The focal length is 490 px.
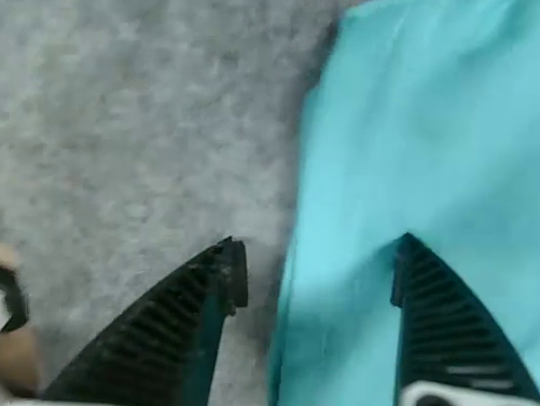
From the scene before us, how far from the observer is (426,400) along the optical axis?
76 millimetres

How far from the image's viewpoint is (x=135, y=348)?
0.093 meters

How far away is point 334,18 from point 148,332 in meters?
0.072

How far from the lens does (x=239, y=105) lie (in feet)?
0.354

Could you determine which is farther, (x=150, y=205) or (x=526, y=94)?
(x=150, y=205)

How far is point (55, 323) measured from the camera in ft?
0.472

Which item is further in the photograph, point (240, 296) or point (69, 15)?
point (240, 296)

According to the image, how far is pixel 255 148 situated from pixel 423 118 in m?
0.038

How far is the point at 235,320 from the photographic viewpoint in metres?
0.140

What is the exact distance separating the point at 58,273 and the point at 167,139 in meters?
0.052

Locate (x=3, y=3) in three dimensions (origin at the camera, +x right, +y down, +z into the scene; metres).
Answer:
(-0.054, -0.041, 0.100)

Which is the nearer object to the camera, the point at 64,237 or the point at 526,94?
the point at 526,94

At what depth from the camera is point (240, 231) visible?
0.408 ft

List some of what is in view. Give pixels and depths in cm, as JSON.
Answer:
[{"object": "teal shirt", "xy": [480, 150], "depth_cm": 10.9}]

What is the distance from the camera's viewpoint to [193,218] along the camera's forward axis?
12.4 cm

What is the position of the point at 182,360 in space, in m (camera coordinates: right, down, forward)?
(-0.016, 0.029, 0.092)

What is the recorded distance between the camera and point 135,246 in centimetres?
12.9
